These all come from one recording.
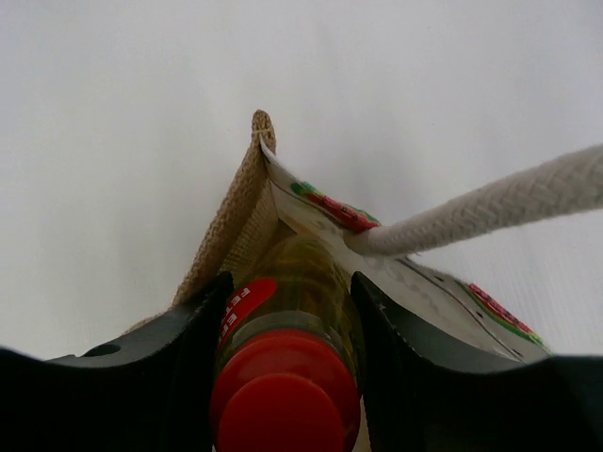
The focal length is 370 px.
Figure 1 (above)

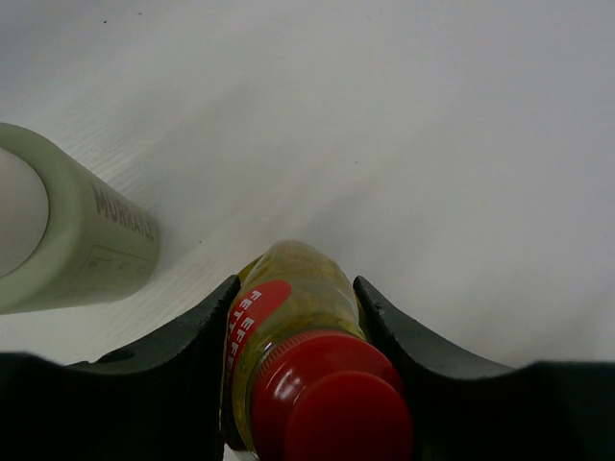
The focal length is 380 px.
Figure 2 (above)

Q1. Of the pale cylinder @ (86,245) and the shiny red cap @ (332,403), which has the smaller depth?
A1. The shiny red cap

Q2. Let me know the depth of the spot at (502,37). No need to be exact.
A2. 319 millimetres

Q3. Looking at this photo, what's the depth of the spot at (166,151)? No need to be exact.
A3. 258 millimetres

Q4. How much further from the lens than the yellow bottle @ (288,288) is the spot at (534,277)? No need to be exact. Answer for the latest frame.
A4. 185 millimetres

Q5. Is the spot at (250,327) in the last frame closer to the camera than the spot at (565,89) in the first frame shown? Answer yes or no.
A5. Yes

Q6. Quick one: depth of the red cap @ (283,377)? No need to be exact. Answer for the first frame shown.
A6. 69 millimetres

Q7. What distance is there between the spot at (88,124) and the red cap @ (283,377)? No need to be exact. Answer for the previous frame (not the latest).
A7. 287 millimetres

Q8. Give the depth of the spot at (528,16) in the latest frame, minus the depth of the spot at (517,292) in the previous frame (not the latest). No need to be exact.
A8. 61 millimetres

